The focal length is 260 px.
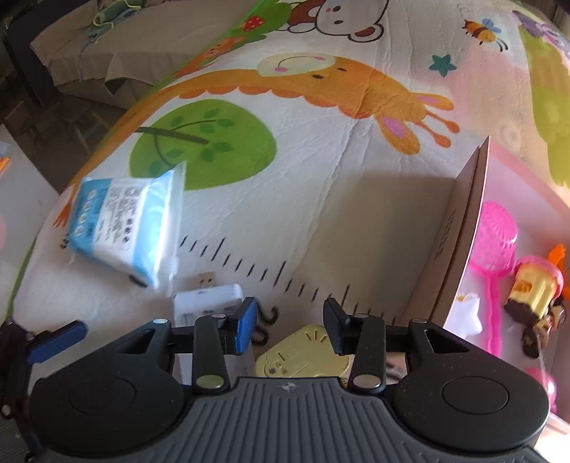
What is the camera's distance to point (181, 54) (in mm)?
560

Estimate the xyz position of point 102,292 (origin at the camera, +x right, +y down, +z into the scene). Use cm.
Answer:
(-15.2, 4.3, 17.5)

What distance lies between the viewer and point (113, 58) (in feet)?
2.15

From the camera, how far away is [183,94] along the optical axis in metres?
0.30

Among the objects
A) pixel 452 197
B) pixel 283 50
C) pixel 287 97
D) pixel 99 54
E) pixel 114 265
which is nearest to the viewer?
pixel 114 265

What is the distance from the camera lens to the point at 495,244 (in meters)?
0.17

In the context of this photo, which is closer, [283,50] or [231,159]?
[231,159]

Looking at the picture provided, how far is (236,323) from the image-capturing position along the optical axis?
96 mm

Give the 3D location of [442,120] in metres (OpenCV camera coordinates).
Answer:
(0.201, -0.157, 0.280)

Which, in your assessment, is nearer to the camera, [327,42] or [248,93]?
[248,93]

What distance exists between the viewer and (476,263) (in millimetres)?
181

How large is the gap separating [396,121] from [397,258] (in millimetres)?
171

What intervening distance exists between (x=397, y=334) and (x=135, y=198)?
0.578 feet

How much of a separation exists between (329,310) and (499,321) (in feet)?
0.55

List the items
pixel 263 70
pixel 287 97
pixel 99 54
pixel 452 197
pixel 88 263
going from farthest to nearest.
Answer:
pixel 99 54 → pixel 263 70 → pixel 287 97 → pixel 452 197 → pixel 88 263

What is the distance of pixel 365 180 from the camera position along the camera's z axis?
0.745ft

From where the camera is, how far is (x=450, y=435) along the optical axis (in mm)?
35

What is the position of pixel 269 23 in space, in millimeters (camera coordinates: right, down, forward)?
(-44, -522, 481)

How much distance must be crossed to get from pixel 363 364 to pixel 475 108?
408 millimetres

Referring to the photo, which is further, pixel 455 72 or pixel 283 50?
pixel 283 50

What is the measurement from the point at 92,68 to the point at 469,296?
141.6 cm

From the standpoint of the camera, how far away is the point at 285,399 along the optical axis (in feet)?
0.17

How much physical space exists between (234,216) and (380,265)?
0.12 metres
